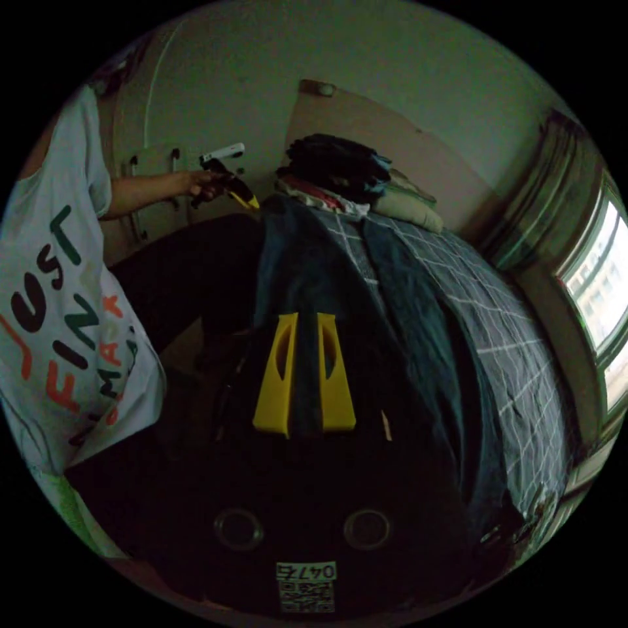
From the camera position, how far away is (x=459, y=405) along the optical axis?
1.561 ft

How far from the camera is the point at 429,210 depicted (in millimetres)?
1265

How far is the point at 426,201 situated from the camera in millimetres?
1254

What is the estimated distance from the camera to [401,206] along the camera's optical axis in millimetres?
1191

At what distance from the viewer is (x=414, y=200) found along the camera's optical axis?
1.212 m

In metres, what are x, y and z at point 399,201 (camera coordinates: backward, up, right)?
(-1.169, 0.917, 0.654)

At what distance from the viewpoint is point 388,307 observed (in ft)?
2.099

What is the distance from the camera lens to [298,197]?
983 mm

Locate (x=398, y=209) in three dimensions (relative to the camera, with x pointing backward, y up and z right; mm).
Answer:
(-1204, 856, 647)

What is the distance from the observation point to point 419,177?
4.796 feet

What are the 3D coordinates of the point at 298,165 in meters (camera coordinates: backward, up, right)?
(-0.964, 1.019, -0.110)

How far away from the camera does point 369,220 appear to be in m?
1.009
